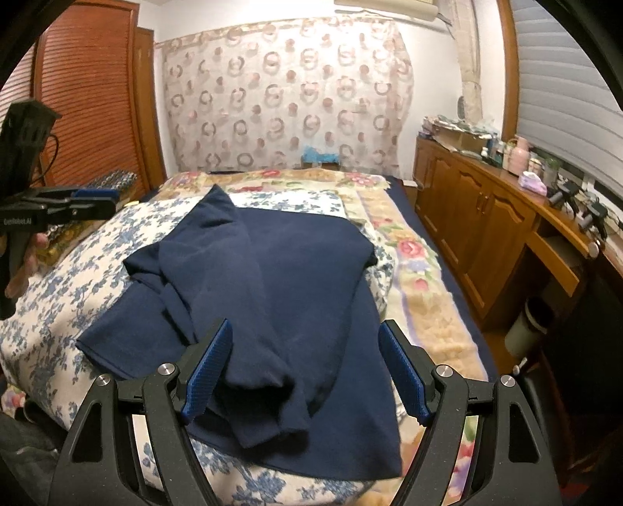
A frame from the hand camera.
more remote of the spot at pixel (x=300, y=406) and the spot at pixel (x=268, y=138): spot at pixel (x=268, y=138)
the spot at pixel (x=217, y=134) distance from viewpoint (m): 1.9
deeper of the spot at pixel (x=342, y=409) and the spot at pixel (x=307, y=159): spot at pixel (x=307, y=159)
measured depth of the spot at pixel (x=365, y=160) (m): 2.0
depth of the spot at pixel (x=340, y=191) (m): 1.2
Euclidean the spot at pixel (x=307, y=159)–the spot at pixel (x=340, y=191) (m): 0.9
